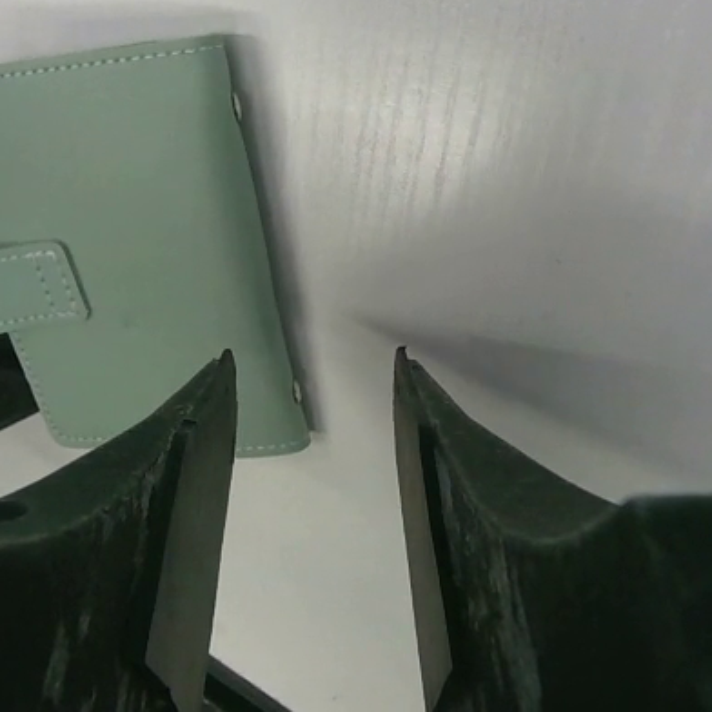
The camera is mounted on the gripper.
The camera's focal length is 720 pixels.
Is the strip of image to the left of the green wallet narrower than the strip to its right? yes
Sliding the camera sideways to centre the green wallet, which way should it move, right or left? left
